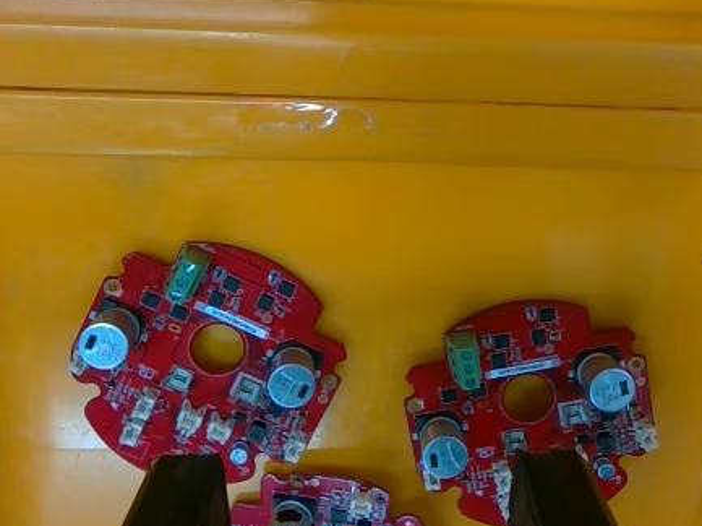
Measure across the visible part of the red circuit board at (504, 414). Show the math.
Real span ≈ 9.1 cm
Opposite edges: (413, 440), (646, 376)
Span in the image = √((646 - 413)² + (440 - 376)²) = 242 px
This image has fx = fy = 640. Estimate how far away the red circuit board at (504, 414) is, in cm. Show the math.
Depth = focal length × real span / span in the image = 640 × 9.1 / 242 = 24.1 cm
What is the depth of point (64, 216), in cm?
21.9
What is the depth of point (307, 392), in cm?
21.8
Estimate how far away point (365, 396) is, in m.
0.243
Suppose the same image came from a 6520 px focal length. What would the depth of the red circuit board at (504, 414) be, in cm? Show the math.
Depth = focal length × real span / span in the image = 6520 × 9.1 / 242 = 245.2 cm
